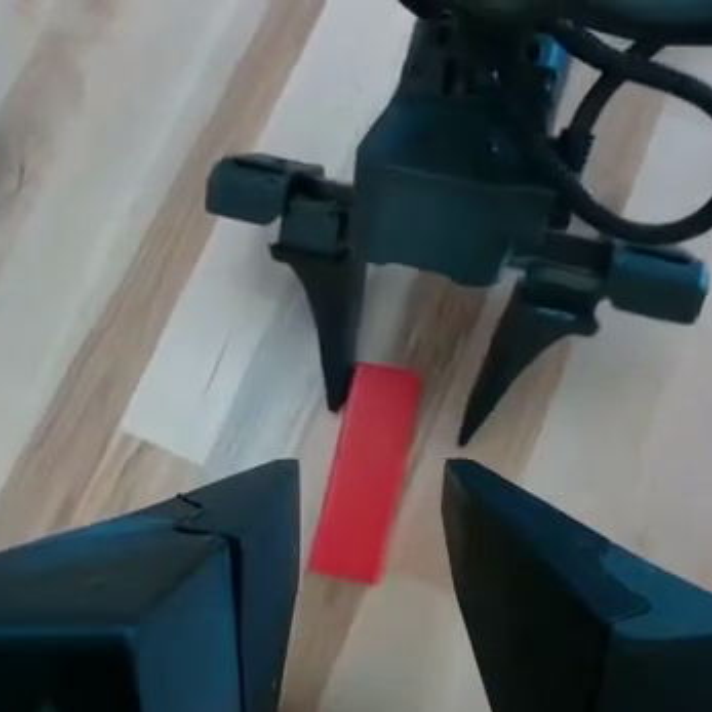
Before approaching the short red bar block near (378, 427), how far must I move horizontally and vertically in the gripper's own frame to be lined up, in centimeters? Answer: 1.9 right and 6.7 down
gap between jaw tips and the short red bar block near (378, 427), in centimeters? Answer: 18.7
